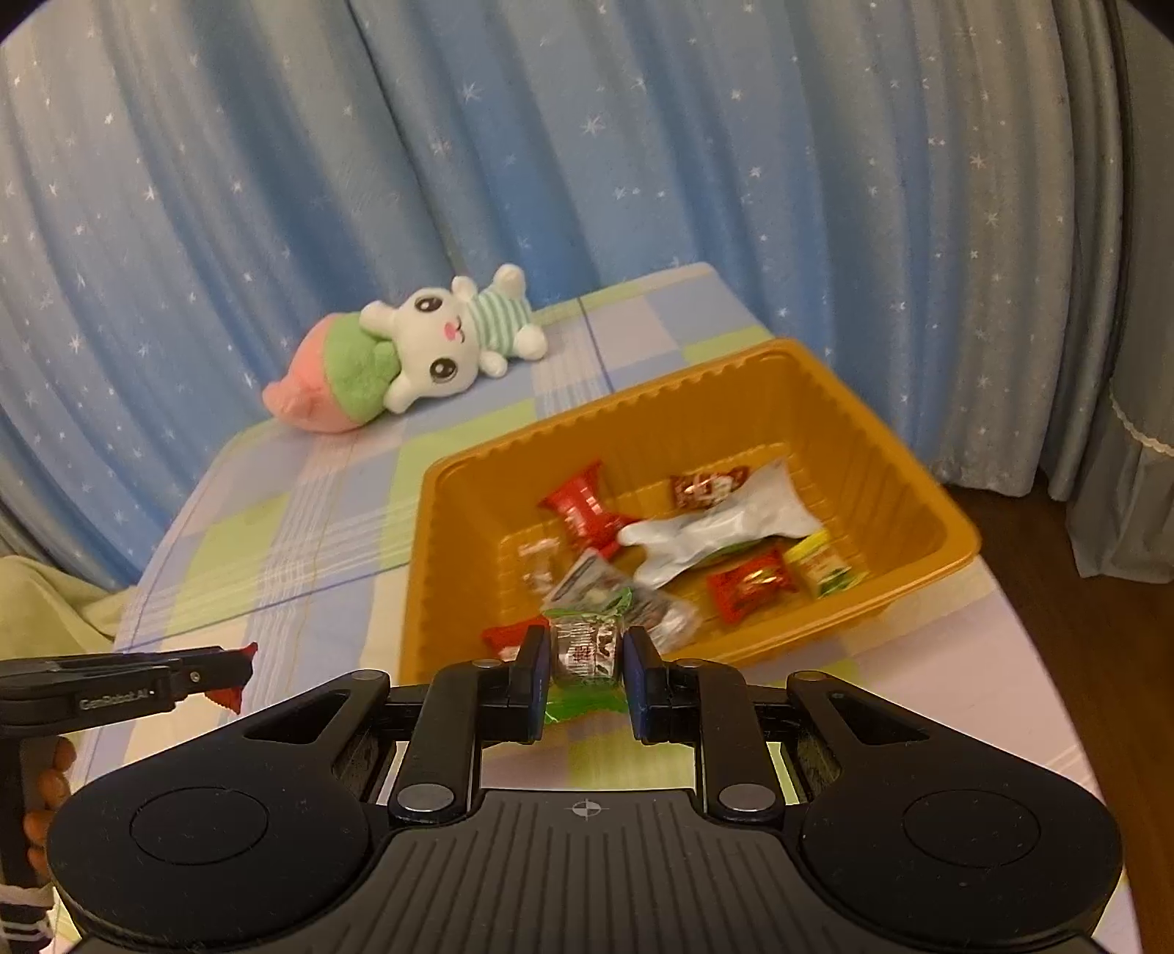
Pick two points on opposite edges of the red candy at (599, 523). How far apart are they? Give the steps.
Physical span ≈ 5.5 cm
Edge pixels: (569, 479), (617, 549)
Span in pixels = √((617 - 569)² + (549 - 479)²) = 85 px
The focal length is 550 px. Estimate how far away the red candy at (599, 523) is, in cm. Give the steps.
Depth = focal length × physical span / span in pixels = 550 × 5.5 / 85 = 35.6 cm
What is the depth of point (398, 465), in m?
0.520
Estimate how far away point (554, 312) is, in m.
0.686
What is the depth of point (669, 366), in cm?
49.6
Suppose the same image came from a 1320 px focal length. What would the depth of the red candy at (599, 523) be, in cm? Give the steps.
Depth = focal length × physical span / span in pixels = 1320 × 5.5 / 85 = 85.4 cm
